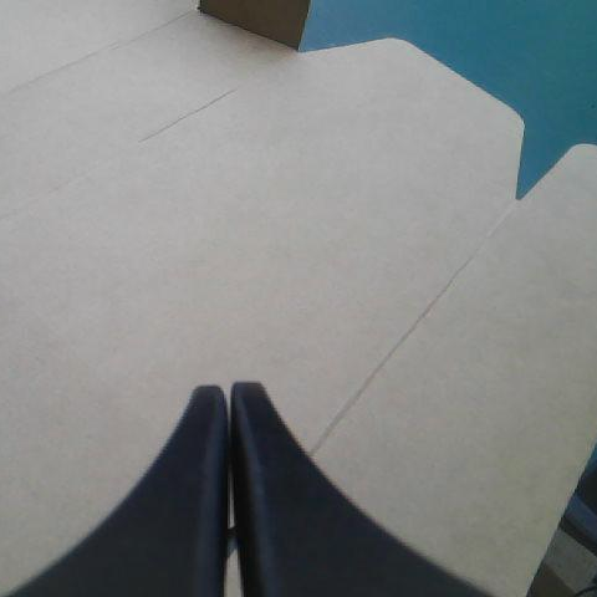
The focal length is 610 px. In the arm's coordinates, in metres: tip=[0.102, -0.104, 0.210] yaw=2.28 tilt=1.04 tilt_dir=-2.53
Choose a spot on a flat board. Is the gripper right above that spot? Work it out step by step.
Flat board: at (204, 224)
Going straight down, the gripper lands at: (165, 589)
Offset right in the picture ≈ 0.015 m
Offset up in the picture ≈ 0.181 m
Picture right, in the arm's axes = (cos(yaw), sin(yaw)) = (cos(2.28), sin(2.28)) = (-0.651, 0.759)
Picture up, in the arm's axes = (-sin(yaw), cos(yaw)) = (-0.759, -0.651)
Move = offset right * picture right + offset up * picture up = 0.015 * (-0.651, 0.759) + 0.181 * (-0.759, -0.651) = (-0.147, -0.106) m
New position = tip + move = (0.102, -0.104) + (-0.147, -0.106) = (-0.045, -0.210) m
Distance to move = sqrt((-0.147)^2 + (-0.106)^2) = 0.181 m
Lined up (within 0.02 m)? 0.181 >= 0.02, so no
